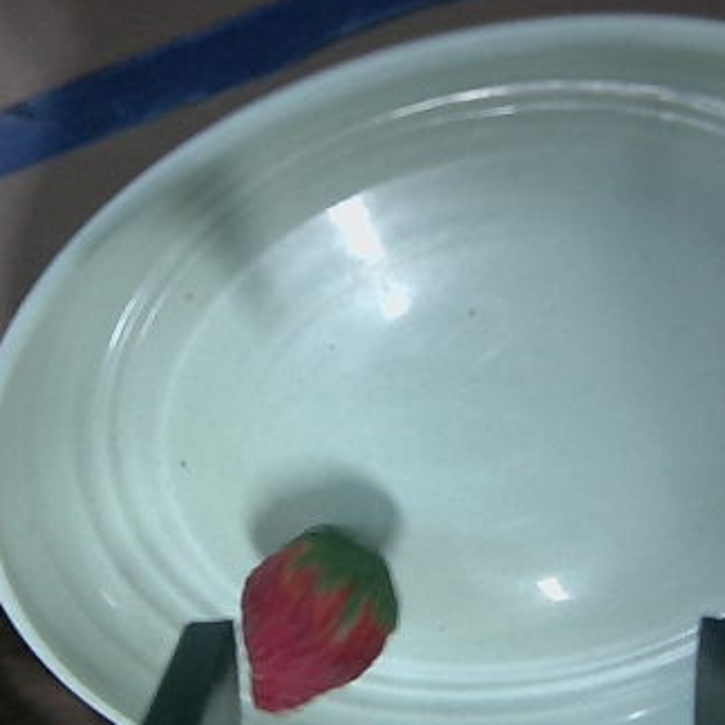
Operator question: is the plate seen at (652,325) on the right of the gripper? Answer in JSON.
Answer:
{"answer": true}
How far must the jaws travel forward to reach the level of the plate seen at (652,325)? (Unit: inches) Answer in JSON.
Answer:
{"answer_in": 1.4}
